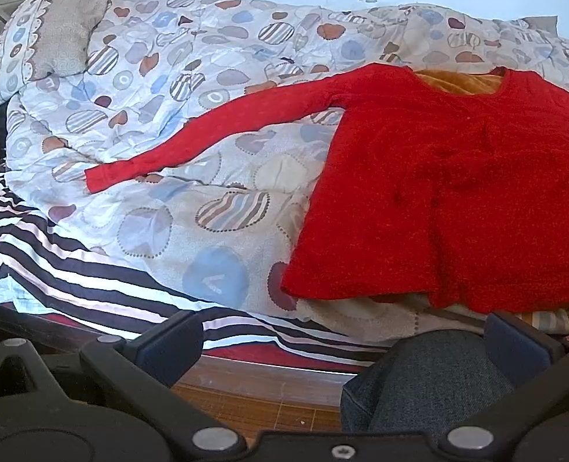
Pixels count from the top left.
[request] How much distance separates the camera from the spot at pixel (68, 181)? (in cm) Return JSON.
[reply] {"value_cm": 61.7}
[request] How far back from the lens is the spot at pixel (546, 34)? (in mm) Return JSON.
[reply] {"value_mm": 924}
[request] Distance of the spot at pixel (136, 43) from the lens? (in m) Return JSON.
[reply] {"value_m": 0.911}
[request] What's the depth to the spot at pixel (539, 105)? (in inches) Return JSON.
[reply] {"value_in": 24.4}
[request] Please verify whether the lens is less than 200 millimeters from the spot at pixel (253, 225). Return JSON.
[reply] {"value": false}
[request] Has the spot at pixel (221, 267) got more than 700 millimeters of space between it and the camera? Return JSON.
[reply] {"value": false}
